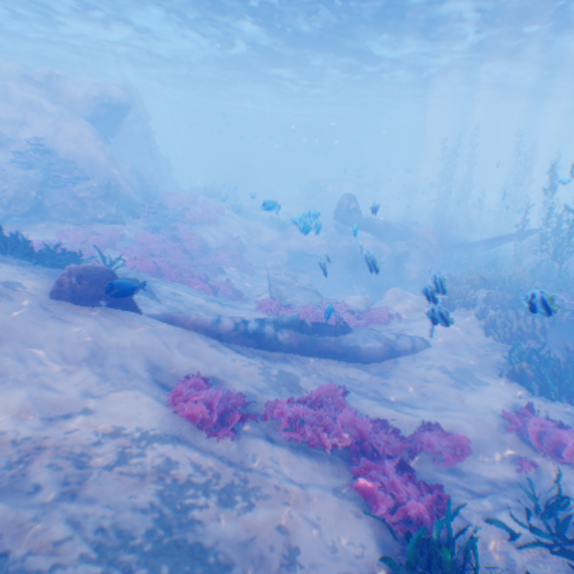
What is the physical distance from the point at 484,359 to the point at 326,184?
3275 centimetres

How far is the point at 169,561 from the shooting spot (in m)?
5.34

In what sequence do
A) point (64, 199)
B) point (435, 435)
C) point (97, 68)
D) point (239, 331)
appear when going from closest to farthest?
point (435, 435) < point (239, 331) < point (64, 199) < point (97, 68)

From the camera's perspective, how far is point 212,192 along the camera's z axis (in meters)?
33.3

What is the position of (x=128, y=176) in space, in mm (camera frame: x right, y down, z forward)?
(-8414, -5854, 23507)

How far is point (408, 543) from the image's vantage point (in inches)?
225

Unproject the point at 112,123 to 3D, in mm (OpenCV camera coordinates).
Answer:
(-10708, -10018, 27193)

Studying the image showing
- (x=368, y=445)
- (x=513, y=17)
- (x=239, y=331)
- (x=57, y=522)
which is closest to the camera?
(x=57, y=522)

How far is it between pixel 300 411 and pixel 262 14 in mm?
23631

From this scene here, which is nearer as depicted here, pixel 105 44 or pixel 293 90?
pixel 105 44

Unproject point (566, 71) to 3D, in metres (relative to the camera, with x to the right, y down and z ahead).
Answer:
(20.37, -15.65, 31.82)

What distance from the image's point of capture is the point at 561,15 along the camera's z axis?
69.0 ft

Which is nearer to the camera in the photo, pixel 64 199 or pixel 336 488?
pixel 336 488

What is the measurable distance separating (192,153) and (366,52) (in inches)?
1615

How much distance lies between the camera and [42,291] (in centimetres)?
955

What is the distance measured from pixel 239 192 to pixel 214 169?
514cm

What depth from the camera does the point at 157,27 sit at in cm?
2847

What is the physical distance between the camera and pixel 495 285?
57.4 ft

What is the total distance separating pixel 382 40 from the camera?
27.4m

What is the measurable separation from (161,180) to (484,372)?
32720 millimetres

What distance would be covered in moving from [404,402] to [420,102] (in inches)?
1981

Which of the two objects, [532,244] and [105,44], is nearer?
[532,244]

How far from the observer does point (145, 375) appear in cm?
823
